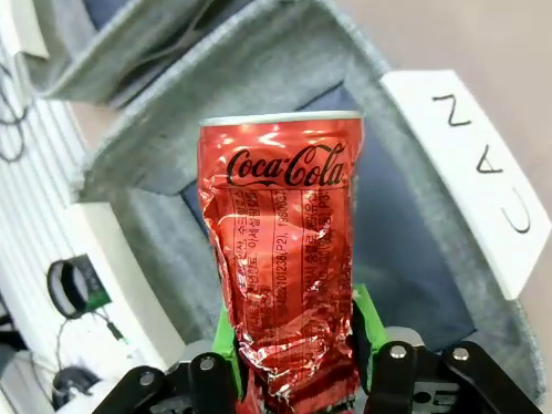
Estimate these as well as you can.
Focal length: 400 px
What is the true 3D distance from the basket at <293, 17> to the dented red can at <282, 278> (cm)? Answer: 17.2 centimeters
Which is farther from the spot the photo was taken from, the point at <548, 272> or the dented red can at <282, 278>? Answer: the point at <548, 272>
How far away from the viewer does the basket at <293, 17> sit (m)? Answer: 0.222 meters
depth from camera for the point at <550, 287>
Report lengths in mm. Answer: 256 millimeters
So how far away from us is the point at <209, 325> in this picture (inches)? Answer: 12.5 inches
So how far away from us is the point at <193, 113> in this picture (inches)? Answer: 11.4 inches
